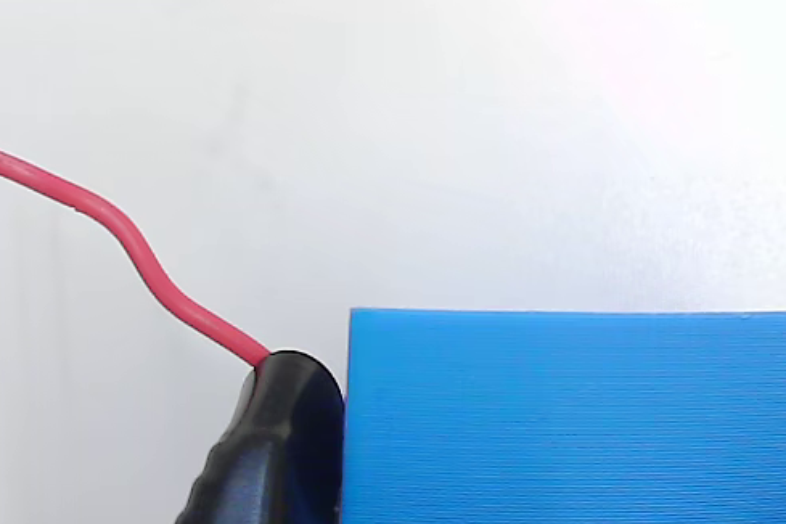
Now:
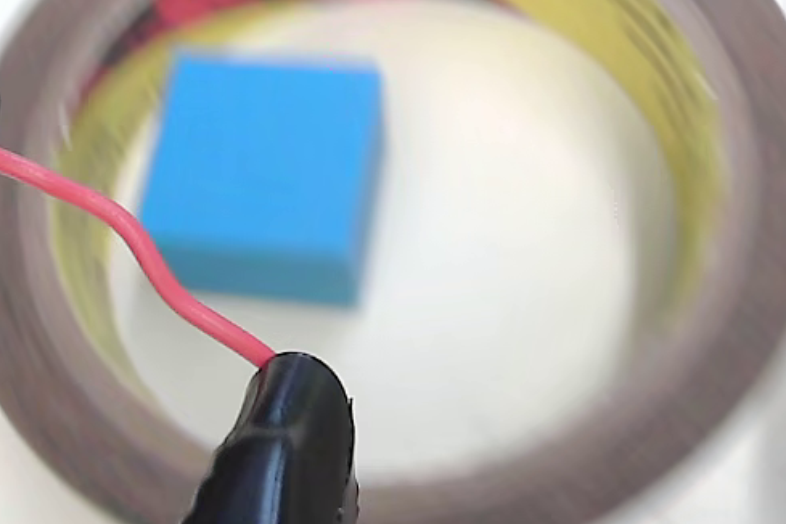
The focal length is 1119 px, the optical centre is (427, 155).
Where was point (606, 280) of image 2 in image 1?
out of view
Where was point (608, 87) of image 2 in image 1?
out of view
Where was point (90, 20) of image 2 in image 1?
out of view
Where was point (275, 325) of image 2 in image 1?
out of view
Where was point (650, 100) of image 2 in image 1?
out of view
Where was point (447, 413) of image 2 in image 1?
out of view
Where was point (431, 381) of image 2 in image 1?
out of view
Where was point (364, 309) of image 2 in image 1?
out of view
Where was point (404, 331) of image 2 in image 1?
out of view
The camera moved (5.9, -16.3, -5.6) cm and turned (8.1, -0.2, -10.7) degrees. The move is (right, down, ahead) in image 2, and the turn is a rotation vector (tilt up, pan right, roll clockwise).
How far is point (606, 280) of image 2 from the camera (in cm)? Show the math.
In image 1: out of view, so can't triangulate
Depth ~ 27.8 cm
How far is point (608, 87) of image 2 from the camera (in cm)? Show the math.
In image 1: out of view, so can't triangulate
Depth ~ 30.2 cm
